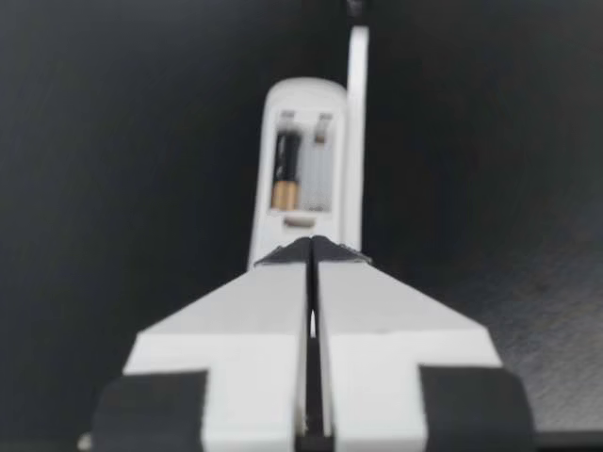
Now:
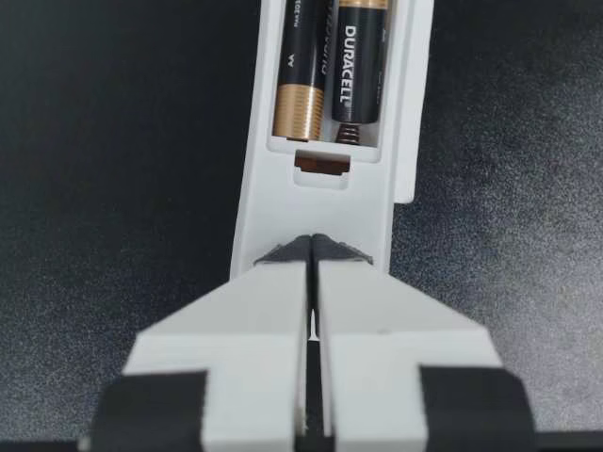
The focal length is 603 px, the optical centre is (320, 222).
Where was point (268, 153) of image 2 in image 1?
[267, 216]
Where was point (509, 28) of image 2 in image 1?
[410, 152]
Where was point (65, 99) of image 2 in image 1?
[144, 204]
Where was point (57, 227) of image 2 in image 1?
[135, 280]
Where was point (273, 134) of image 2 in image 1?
[270, 207]
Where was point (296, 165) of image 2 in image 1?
[284, 224]
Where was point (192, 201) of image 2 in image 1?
[221, 259]
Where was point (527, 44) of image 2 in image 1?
[421, 160]
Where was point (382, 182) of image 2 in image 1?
[335, 228]
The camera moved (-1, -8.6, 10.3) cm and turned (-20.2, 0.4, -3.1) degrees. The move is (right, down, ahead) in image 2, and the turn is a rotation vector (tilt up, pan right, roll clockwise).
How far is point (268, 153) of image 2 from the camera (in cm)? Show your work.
In image 1: (267, 216)
Lens distortion: small
Corrected for the turn = (267, 216) rotated by (20.2, -0.4, 3.1) degrees = (265, -10)
Shift in y = -10 - 153 = -163 px
Pixels from centre = -10 - 222 = -232 px
Depth = (focal length * move down - pixels from centre * move ahead) / shift = (603 * (-8.6) - (-232) * 10.3) / (-163) = (-5185.8 - (-2389.6)) / (-163) = -2796.2 / (-163) = 17.2 cm
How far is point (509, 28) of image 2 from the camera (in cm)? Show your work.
In image 1: (410, 152)
Lens distortion: small
Corrected for the turn = (410, 152) rotated by (20.2, -0.4, 3.1) degrees = (426, -77)
Shift in y = -77 - 28 = -105 px
Pixels from centre = -77 - 222 = -299 px
Depth = (focal length * move down - pixels from centre * move ahead) / shift = (603 * (-8.6) - (-299) * 10.3) / (-105) = (-5185.8 - (-3079.7)) / (-105) = -2106.1 / (-105) = 20.1 cm
